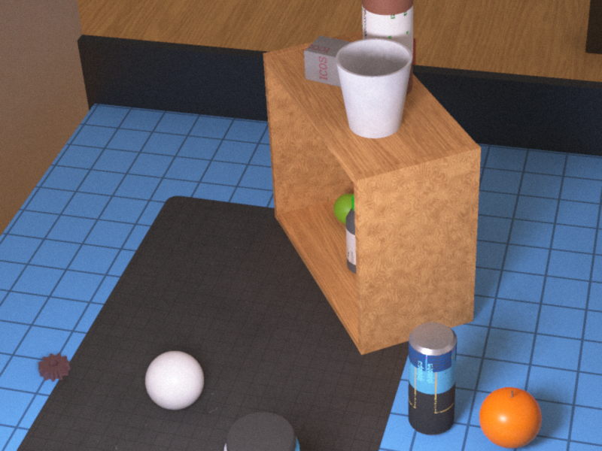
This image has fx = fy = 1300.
depth at the cup at pixel column 374, row 94 = 1.5 metres
lens-to-ball at pixel column 174, row 380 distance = 1.5 metres
the can at pixel column 432, row 378/the surface at column 316, row 146 closer to camera = The can at pixel column 432, row 378
the surface at column 363, row 86-the surface at column 349, row 37 closer to camera = The surface at column 363, row 86
distance camera to the gear at pixel column 54, row 367 = 1.6 metres
the surface at column 401, row 395 camera depth = 1.5 metres
